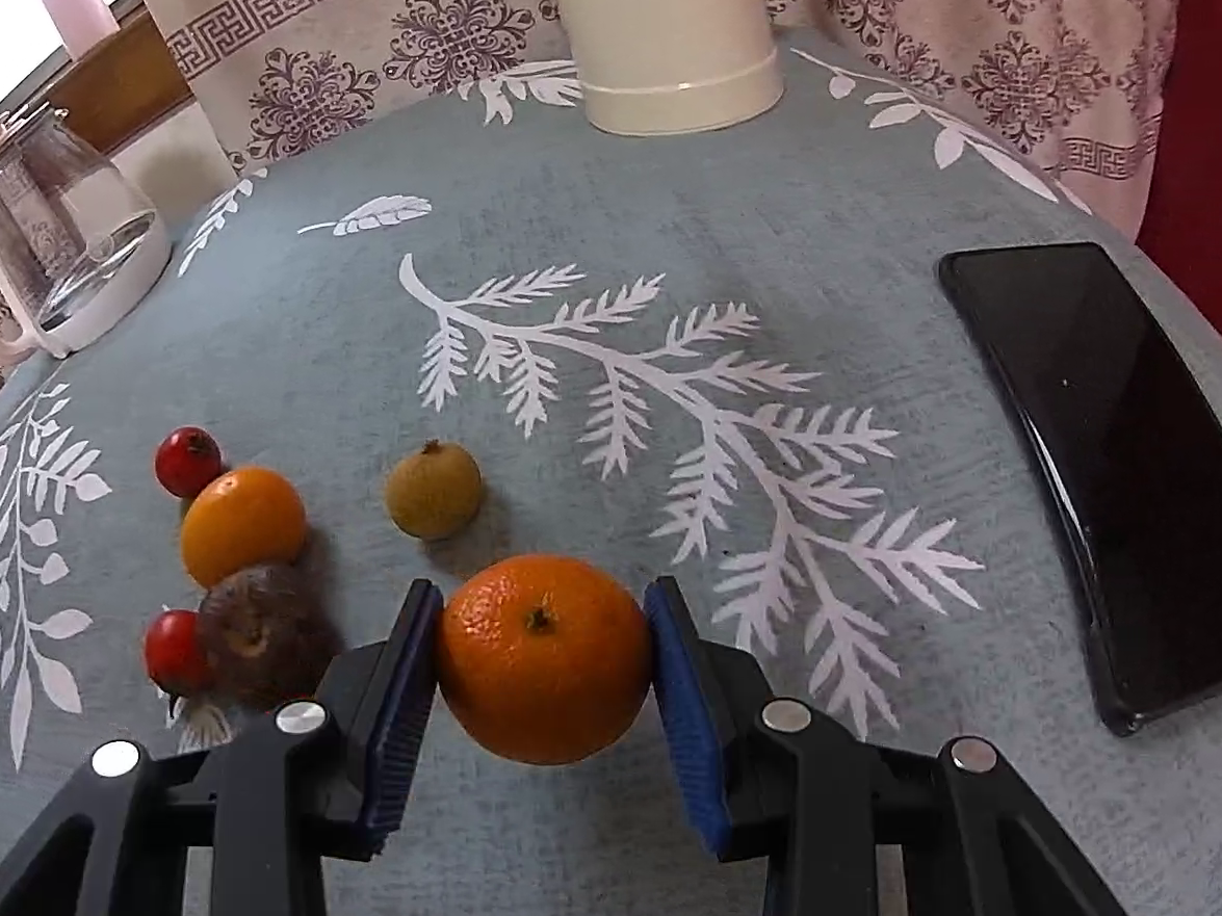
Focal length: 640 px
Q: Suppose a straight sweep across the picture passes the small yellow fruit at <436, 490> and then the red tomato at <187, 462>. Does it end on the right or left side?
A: left
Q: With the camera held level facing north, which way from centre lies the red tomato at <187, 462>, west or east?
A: west
